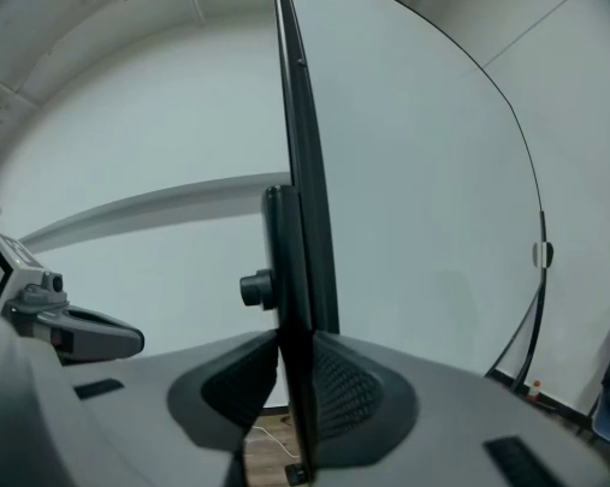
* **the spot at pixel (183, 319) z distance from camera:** 84.1 centimeters
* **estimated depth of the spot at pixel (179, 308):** 83.8 centimeters
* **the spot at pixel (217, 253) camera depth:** 87.6 centimeters
